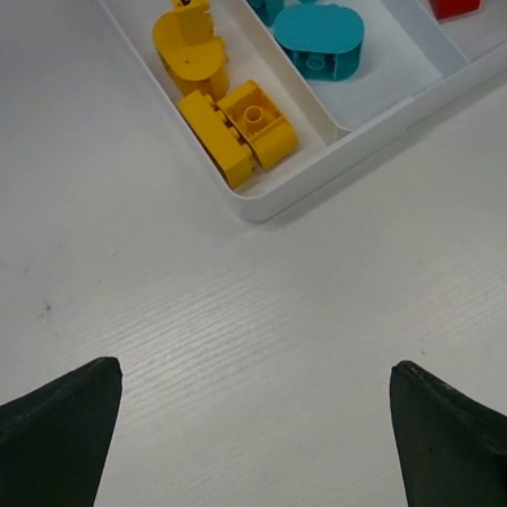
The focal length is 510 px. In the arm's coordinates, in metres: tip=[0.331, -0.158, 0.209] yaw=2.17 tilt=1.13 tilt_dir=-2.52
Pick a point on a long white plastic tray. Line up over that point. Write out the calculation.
Long white plastic tray: pixel (421, 61)
Where the gripper would land: (278, 409)
Offset right in the image ≈ 0.107 m
Offset up in the image ≈ 0.251 m
Image right, in the arm's axes = (cos(yaw), sin(yaw)) = (cos(2.17), sin(2.17)) = (-0.564, 0.826)
Image up, in the arm's axes = (-sin(yaw), cos(yaw)) = (-0.826, -0.564)
Move = offset right · image right + offset up · image up = 0.107 · (-0.564, 0.826) + 0.251 · (-0.826, -0.564) = (-0.268, -0.053) m
Goal = tip + move = (0.331, -0.158) + (-0.268, -0.053) = (0.063, -0.211) m
Distance to move = √((-0.268)² + (-0.053)²) = 0.273 m
Lined up already (within 0.02 m)? 0.273 ≥ 0.02, so no
